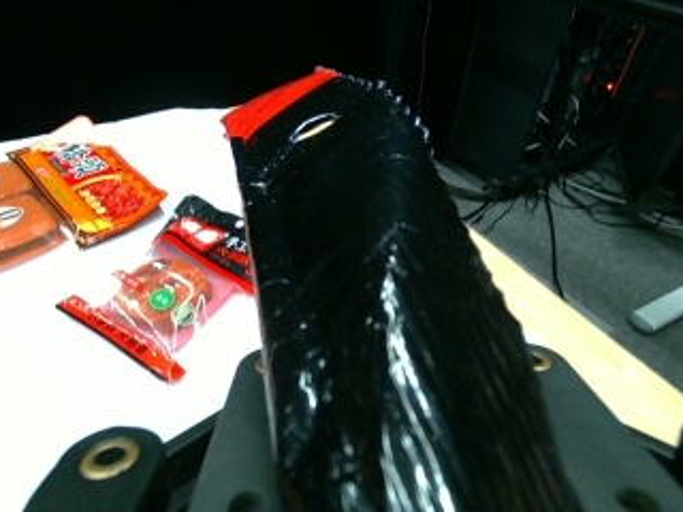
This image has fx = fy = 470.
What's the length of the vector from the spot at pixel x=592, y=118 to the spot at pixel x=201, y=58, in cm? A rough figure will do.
145
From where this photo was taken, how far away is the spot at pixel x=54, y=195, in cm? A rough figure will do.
41
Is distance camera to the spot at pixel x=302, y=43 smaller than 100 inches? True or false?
true
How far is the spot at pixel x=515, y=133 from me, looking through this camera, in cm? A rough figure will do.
151
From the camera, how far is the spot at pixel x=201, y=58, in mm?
1190
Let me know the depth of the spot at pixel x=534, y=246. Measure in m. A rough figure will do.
1.49
